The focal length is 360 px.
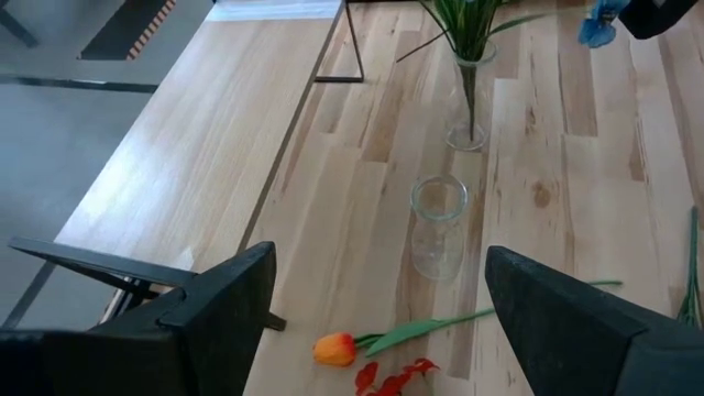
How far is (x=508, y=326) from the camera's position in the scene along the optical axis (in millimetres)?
95

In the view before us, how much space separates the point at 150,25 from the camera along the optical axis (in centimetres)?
247.1

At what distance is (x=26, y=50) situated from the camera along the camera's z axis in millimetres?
2578

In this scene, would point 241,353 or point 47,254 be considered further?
point 47,254

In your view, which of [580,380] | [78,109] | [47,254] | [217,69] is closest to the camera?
[580,380]

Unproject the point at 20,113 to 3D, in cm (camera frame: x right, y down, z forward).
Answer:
(-208.2, -54.4, 220.1)

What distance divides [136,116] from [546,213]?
7.229 feet

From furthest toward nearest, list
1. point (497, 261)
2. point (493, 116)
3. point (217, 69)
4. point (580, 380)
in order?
1. point (493, 116)
2. point (217, 69)
3. point (497, 261)
4. point (580, 380)

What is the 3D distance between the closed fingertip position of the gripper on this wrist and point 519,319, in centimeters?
3.9

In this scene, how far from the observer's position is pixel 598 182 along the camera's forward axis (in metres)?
0.428

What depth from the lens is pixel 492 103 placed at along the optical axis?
1.698 ft

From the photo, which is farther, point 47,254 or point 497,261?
point 47,254

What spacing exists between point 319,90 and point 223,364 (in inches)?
22.34

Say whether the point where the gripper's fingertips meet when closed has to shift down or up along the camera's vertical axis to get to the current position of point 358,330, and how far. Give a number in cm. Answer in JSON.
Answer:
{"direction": "down", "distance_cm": 12.4}

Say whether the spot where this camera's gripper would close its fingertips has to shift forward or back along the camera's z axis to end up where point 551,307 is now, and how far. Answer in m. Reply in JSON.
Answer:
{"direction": "back", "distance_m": 0.032}

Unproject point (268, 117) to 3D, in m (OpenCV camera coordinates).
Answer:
(-0.089, -0.087, 0.371)

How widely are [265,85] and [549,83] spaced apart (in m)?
0.406

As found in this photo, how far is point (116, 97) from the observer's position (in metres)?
2.119

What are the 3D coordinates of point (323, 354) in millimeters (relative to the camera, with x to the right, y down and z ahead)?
(-30, 154, 355)

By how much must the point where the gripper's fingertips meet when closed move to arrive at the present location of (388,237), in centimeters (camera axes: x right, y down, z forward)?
(3.3, 2.5, 33.2)

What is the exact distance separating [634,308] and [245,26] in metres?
0.506

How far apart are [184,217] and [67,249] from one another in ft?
0.307

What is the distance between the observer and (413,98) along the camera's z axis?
55.0cm

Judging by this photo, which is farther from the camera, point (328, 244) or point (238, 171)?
point (328, 244)

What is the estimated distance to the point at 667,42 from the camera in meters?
0.515

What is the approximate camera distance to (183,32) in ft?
7.720

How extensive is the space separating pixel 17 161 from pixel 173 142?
7.714ft
